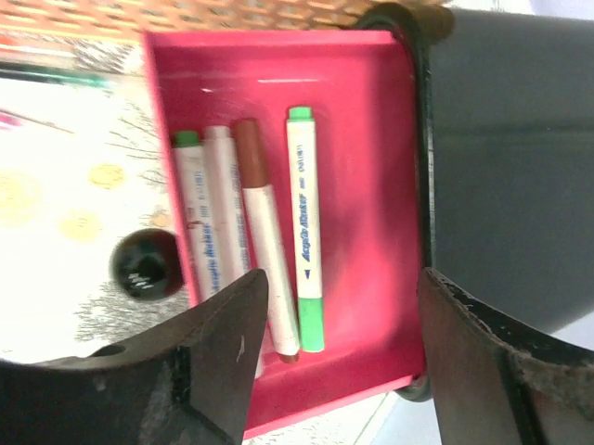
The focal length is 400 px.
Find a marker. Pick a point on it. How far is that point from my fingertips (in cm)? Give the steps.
Where the fingertips would meet: at (341, 276), depth: about 14.9 cm
Marker: at (300, 125), depth: about 17.9 cm
Ahead = object depth - fingertip depth = 17.9 - 14.9 = 3.0 cm
Right of the fingertips: about -1.9 cm
Down from the fingertips: about -6.4 cm
Distance = sqrt(ahead^2 + right^2 + down^2) = sqrt(3.0^2 + (-1.9)^2 + (-6.4)^2) = 7.3 cm
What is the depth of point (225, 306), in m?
0.102
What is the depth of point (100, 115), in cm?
25.8
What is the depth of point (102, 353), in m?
0.074
